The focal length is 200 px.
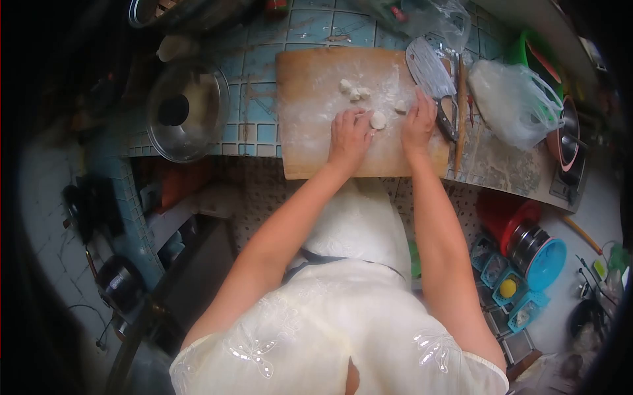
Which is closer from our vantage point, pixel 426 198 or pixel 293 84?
pixel 426 198

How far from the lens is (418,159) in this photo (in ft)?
1.138

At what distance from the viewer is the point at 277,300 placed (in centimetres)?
21.1

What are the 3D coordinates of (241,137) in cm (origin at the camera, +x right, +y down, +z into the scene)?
(-21.1, -16.1, 44.2)

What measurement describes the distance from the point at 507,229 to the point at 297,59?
150.9 centimetres

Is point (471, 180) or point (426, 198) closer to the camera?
point (426, 198)

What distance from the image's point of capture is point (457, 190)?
4.273ft

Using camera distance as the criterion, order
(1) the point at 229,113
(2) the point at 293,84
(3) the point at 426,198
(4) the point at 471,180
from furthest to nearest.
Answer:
(4) the point at 471,180 → (1) the point at 229,113 → (2) the point at 293,84 → (3) the point at 426,198

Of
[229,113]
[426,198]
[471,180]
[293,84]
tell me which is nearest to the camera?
[426,198]

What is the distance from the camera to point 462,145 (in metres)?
0.420

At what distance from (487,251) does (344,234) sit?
172.8 centimetres

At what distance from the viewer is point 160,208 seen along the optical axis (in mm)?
745

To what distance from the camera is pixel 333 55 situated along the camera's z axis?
339mm

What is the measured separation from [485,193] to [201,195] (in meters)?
1.977

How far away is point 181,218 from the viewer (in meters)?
0.930

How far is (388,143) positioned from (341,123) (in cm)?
12.9

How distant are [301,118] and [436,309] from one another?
1.405 ft

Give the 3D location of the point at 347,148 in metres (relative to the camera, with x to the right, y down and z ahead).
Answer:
(0.034, -0.100, 0.354)

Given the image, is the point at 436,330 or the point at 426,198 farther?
the point at 426,198

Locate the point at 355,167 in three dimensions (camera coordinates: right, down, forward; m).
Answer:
(0.050, -0.068, 0.370)

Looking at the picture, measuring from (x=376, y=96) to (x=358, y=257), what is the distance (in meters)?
0.335

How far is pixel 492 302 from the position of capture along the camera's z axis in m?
1.035

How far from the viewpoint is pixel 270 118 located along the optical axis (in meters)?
0.421
